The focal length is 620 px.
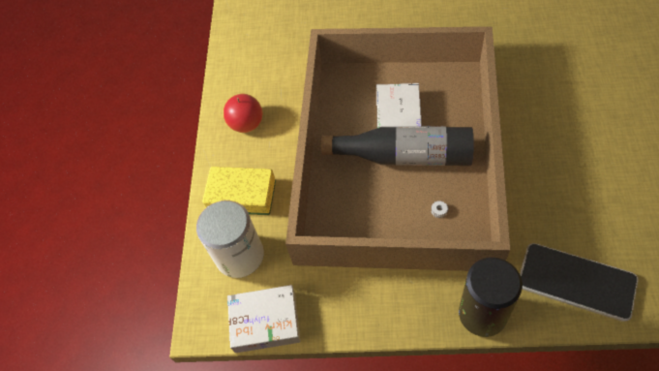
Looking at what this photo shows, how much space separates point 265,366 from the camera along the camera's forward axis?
65.07 inches

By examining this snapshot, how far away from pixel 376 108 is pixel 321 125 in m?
0.10

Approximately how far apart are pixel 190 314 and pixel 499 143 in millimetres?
511

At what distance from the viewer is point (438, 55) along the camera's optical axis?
3.495 ft

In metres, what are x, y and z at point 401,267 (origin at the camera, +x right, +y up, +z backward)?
(0.103, -0.118, -0.892)

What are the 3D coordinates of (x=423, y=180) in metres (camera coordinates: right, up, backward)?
(0.146, 0.008, -0.962)

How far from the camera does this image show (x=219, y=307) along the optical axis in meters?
0.89

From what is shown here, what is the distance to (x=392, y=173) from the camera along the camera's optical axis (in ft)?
3.19

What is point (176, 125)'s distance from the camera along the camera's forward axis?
2.09 meters

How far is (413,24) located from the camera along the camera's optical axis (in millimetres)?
1134

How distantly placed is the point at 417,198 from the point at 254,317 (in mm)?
304

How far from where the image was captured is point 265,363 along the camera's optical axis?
165.7 cm

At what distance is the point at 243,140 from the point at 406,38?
323 millimetres

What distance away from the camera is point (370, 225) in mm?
932

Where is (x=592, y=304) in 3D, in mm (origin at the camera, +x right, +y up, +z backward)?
(355, -160, -835)

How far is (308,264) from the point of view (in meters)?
0.91

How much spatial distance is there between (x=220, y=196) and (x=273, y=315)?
209 mm
